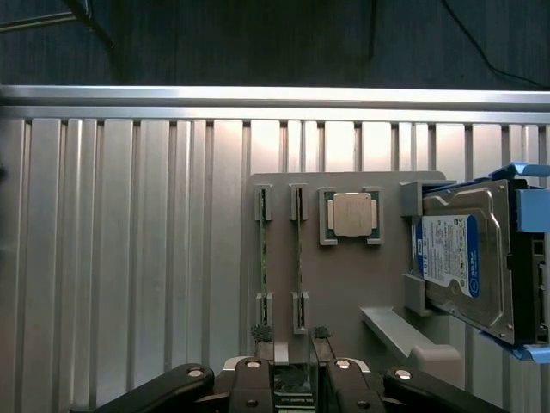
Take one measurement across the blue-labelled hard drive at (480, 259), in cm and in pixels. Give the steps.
Physical size ≈ 10.4 cm
Edge pixels: (479, 328), (482, 178)
Apparent size = √((482 - 479)² + (328 - 178)²) = 150 px
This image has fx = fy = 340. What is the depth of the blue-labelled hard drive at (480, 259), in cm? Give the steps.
Distance = focal length × physical size / apparent size = 340 × 10.4 / 150 = 23.6 cm
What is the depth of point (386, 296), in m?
0.350
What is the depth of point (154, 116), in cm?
36.2
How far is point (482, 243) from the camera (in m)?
0.227
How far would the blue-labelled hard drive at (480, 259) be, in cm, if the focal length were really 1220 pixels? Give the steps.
Distance = focal length × physical size / apparent size = 1220 × 10.4 / 150 = 84.6 cm
